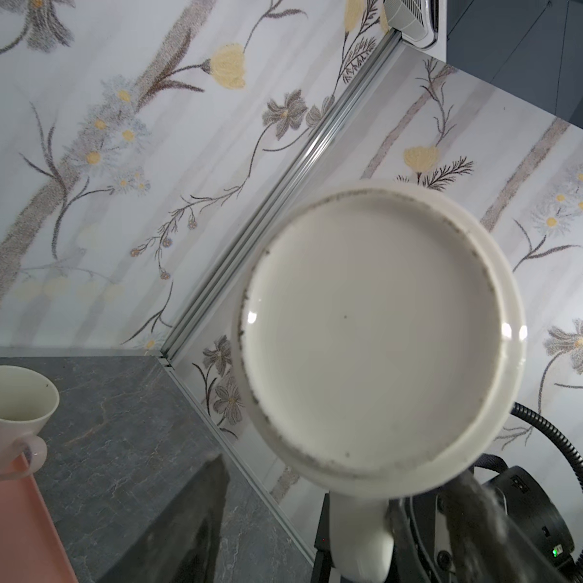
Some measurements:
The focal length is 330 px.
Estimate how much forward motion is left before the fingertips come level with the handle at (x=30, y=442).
0.177 metres
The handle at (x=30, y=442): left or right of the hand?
left
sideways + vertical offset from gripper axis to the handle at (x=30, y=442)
0.313 metres left / 0.197 metres down
